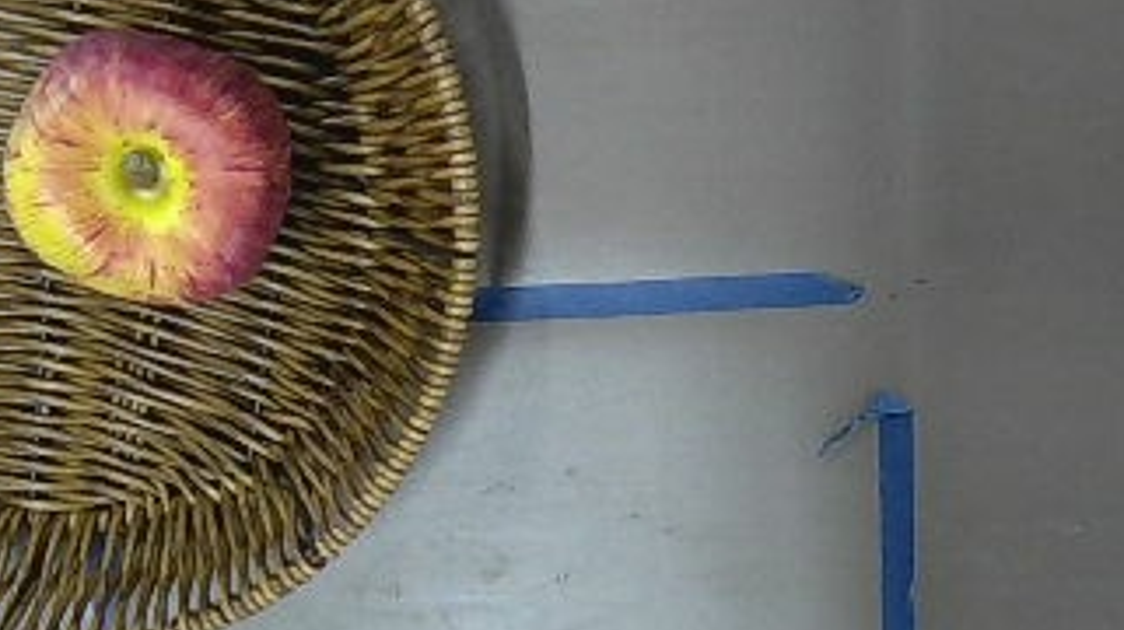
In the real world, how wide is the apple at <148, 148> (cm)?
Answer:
about 6.6 cm
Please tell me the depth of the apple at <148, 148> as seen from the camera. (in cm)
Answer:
about 40.1 cm
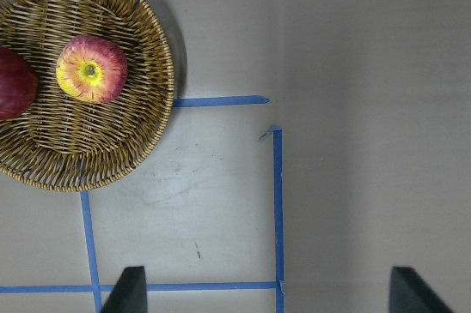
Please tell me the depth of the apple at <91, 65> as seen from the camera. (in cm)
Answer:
about 39.6 cm
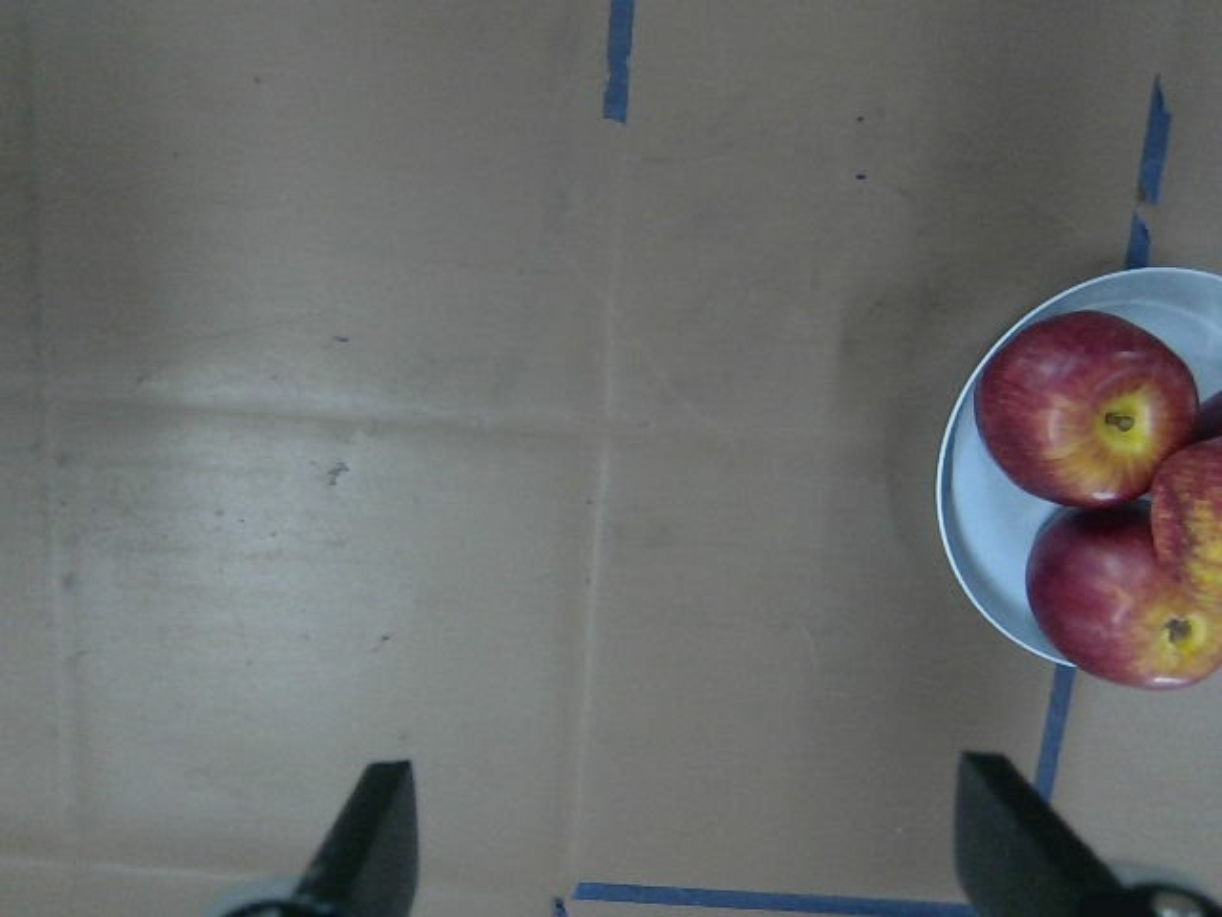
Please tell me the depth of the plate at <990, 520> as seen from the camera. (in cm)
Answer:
about 40.8 cm
